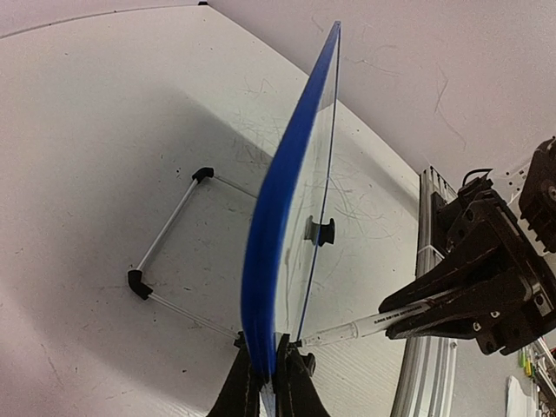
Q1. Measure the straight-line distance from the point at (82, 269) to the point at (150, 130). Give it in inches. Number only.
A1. 7.2

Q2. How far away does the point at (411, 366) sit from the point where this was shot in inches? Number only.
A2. 11.8

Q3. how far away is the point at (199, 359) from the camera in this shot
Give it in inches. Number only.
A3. 8.1

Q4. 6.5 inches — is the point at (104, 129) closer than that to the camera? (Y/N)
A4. N

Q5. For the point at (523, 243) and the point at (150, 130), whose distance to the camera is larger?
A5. point at (150, 130)

